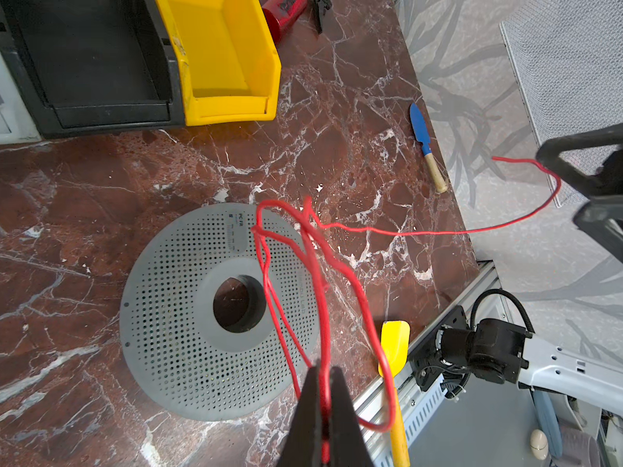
Give me the direct distance from point <248, 35> to point <465, 268>. (in cm) A rough figure will do. Answer: 63 centimetres.
quick check: point <90, 298> or point <289, 181> closer to cam? Answer: Point <90, 298>.
Need to know the nearer one: point <620, 42> or point <465, 268>. Answer: Point <620, 42>.
In terms of distance to the camera, which is greater: point <286, 322> or point <248, 35>? Answer: Point <248, 35>.
Tell me the distance from the viewpoint to point <324, 99>. (in cm) A rough figure will do. Answer: 47 centimetres.
Could you tell me how far apart point <620, 42> and point <324, 99> really are? (in cm) A rough figure will do. Answer: 51 centimetres.
